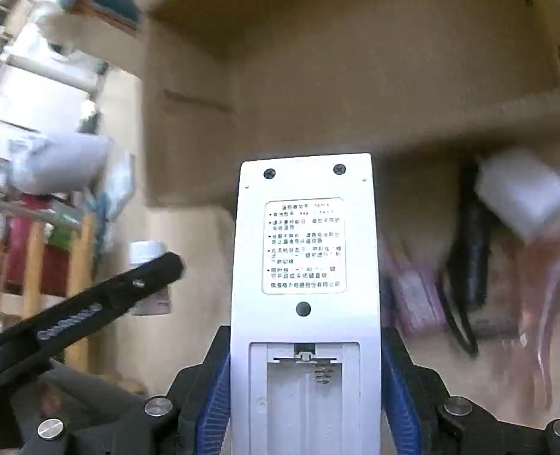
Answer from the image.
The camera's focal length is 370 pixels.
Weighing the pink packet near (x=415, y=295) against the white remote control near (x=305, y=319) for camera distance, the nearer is the white remote control.
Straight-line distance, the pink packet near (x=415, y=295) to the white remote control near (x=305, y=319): 0.127 m.
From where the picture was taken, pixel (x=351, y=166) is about 0.116 m away.
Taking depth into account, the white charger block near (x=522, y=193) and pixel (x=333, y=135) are 0.156 m apart.
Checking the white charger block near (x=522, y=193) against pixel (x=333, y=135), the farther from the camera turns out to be pixel (x=333, y=135).
